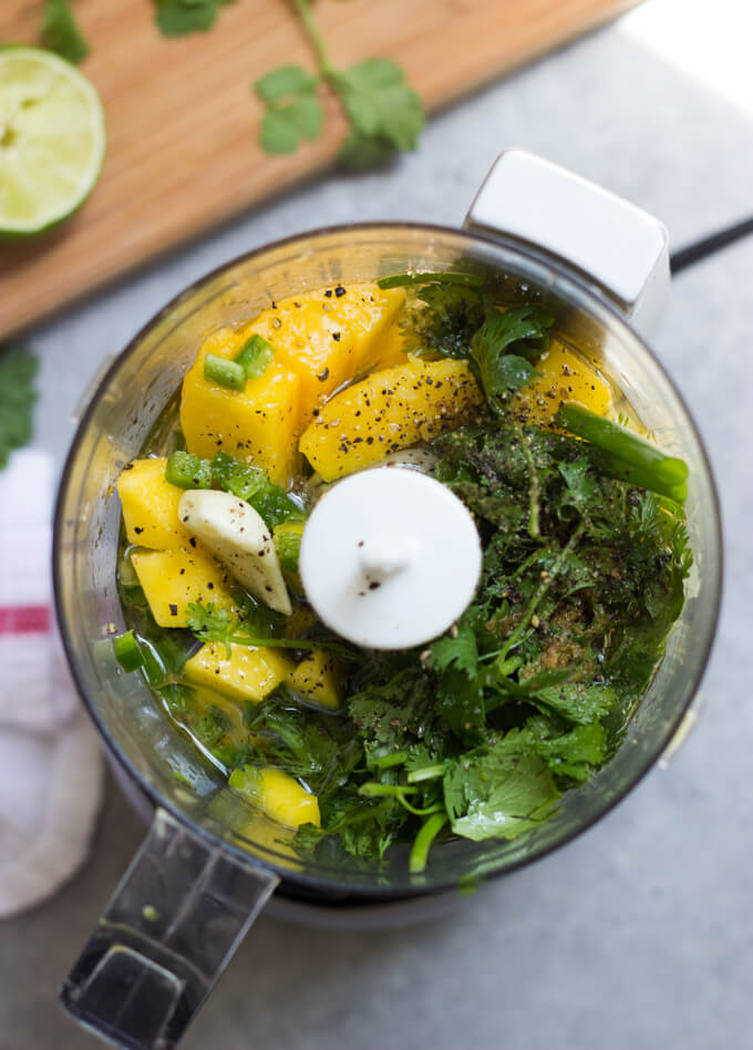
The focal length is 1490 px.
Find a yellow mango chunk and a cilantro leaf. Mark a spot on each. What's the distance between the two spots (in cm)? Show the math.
Yellow mango chunk: at (388, 415), depth ≈ 33.1 cm
Cilantro leaf: at (498, 789), depth ≈ 31.6 cm
Difference across the image ≈ 8.4 cm
Depth difference = 33.1 − 31.6 = 1.5 cm
Distance = √(difference across the image² + depth difference²) = √(8.4² + 1.5²) = 8.5 cm
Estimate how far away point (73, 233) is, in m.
0.436
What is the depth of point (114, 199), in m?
0.435
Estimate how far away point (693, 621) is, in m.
0.323
